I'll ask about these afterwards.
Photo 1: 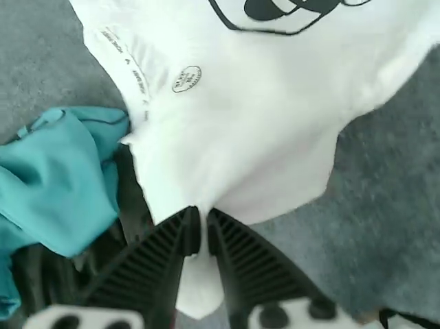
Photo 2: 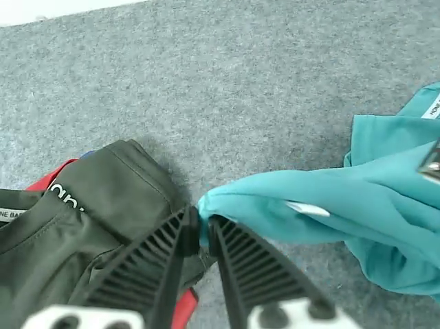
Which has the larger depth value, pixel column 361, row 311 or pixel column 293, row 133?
That would be pixel column 293, row 133.

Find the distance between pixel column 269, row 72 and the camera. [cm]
Maybe 30.3 cm.

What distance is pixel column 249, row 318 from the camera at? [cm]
Its depth is about 7.7 cm.

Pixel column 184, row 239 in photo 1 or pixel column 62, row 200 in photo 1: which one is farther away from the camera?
Pixel column 62, row 200 in photo 1, by depth.

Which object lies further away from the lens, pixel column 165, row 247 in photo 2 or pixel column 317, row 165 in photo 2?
Pixel column 317, row 165 in photo 2 lies farther out.

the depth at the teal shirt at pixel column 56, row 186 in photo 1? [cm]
The depth is 19.9 cm.

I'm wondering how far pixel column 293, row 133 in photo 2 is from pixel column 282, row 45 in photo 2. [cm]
My estimate is 8.8 cm.

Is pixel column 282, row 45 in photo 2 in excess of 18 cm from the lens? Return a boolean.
True

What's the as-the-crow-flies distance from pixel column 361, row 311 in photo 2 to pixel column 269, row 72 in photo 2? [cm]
About 22.2 cm, straight-line.

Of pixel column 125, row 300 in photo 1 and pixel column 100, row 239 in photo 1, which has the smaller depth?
Pixel column 125, row 300 in photo 1 is nearer.

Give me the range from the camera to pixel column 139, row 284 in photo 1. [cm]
Its depth is about 8.9 cm.

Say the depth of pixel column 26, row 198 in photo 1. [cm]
Roughly 19.2 cm.

